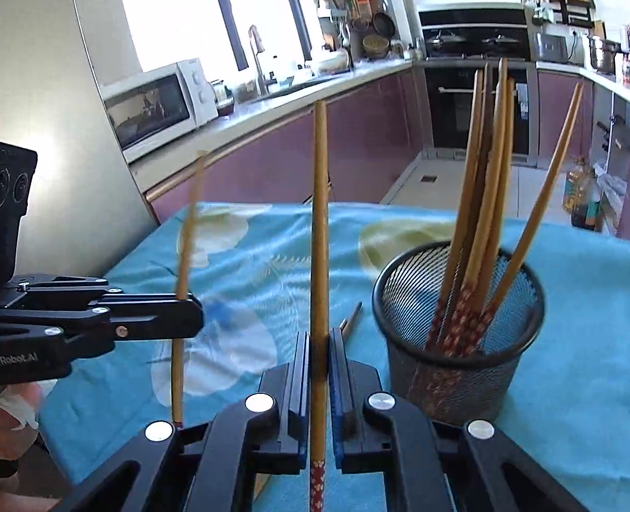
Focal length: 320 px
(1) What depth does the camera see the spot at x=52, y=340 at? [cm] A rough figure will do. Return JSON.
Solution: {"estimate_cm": 9}
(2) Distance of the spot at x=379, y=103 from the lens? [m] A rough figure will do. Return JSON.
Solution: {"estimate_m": 1.65}
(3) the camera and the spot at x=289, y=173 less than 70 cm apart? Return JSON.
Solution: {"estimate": false}
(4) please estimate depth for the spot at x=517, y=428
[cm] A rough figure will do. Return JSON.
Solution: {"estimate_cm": 16}
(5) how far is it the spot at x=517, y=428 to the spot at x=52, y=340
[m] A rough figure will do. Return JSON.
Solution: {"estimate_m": 0.25}
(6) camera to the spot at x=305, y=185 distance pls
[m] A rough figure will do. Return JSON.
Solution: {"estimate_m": 1.17}
